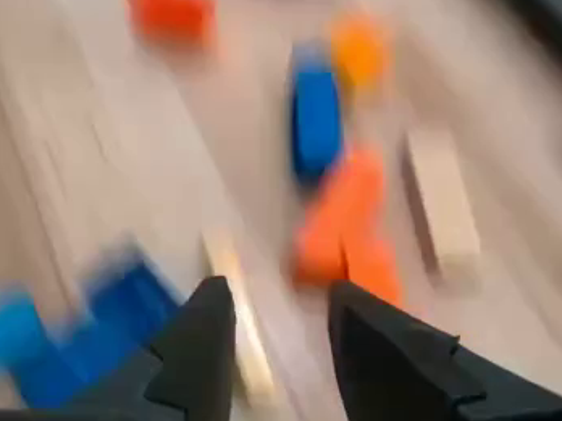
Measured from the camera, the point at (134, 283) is 24cm away.
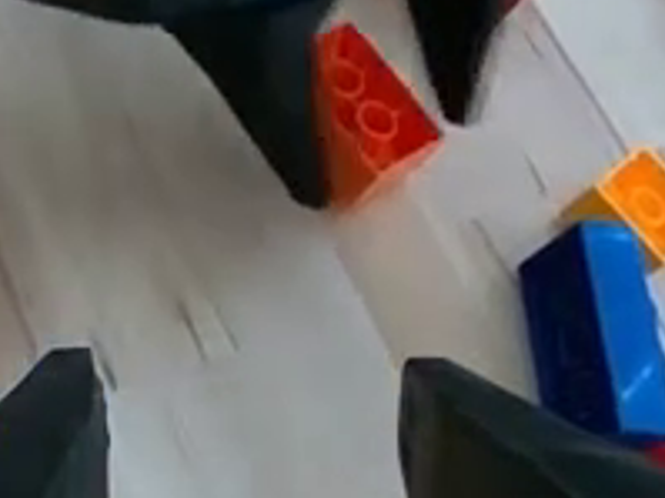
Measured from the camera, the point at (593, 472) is 8cm away.
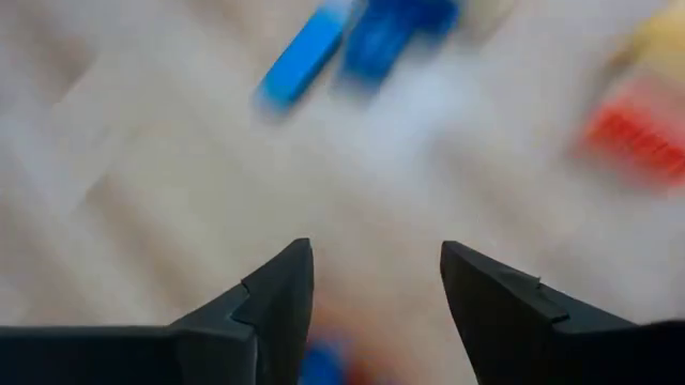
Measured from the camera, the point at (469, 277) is 8cm away.
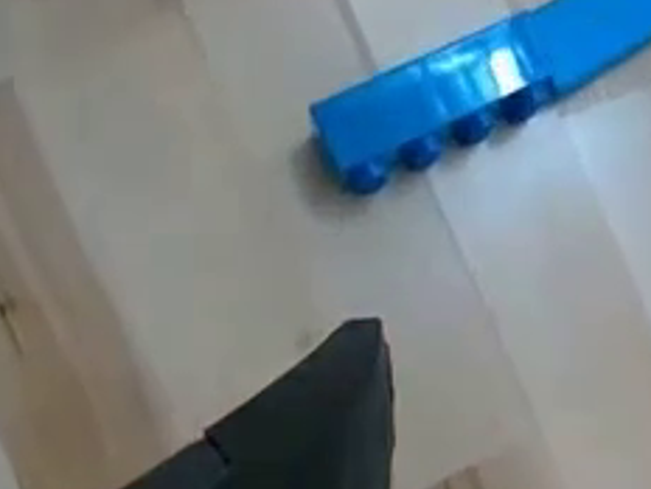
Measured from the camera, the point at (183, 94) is 27cm away.
